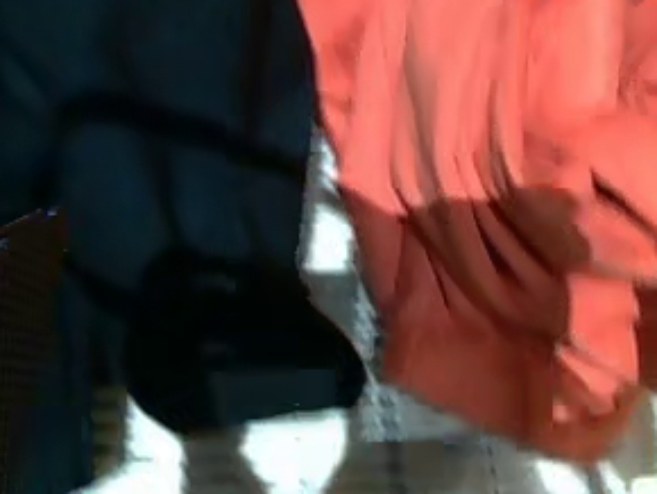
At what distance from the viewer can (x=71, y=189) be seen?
173mm

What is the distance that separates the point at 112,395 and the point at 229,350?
0.141 ft

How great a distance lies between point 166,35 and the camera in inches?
6.78

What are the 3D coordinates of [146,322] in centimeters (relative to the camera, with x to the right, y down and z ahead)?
(-3.7, 1.5, 18.8)

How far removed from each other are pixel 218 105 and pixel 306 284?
0.07 metres

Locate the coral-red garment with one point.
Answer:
[553,60]

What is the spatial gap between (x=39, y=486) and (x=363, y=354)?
0.08 metres

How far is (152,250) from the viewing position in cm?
18.3

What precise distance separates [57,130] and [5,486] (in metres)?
0.09

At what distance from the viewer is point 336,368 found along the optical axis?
0.665ft

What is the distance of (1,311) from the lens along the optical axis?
0.09 meters

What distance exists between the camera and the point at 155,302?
7.36 inches

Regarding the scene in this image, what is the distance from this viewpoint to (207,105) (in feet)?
0.59

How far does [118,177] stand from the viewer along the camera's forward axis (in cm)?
17.5

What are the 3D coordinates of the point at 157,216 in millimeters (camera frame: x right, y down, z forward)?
(-34, -6, 181)
